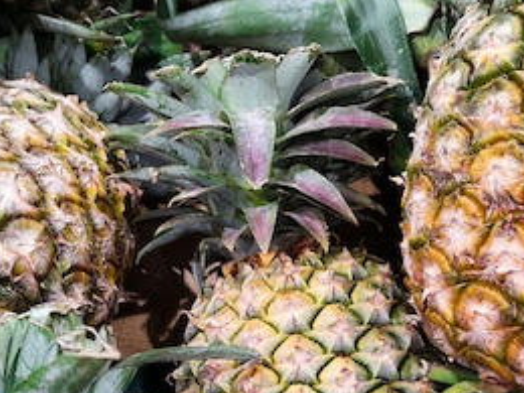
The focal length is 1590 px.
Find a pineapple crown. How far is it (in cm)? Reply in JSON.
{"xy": [254, 150], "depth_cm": 64.0}
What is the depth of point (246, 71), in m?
0.649
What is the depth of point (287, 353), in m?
0.633
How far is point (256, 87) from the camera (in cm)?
65.2
